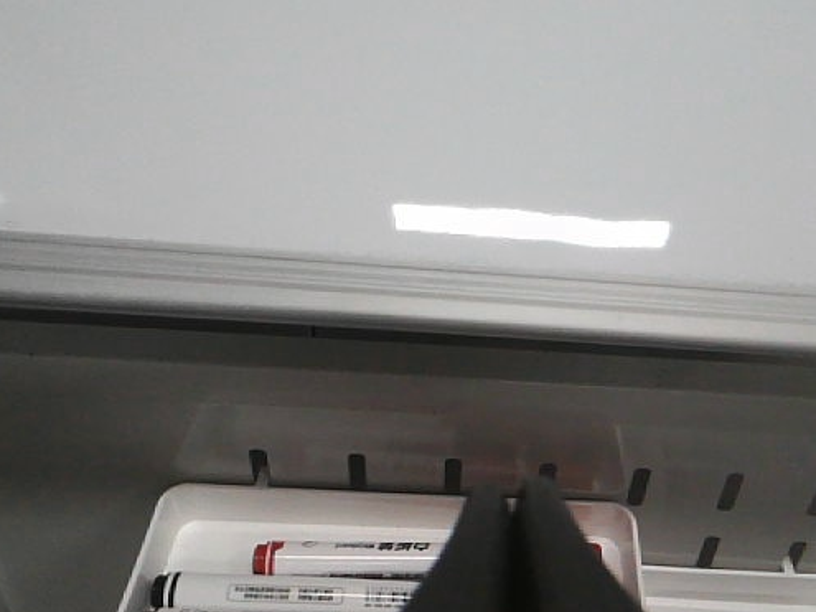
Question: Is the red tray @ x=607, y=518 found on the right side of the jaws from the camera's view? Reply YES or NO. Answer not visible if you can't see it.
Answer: not visible

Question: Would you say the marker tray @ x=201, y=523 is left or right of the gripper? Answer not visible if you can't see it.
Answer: left

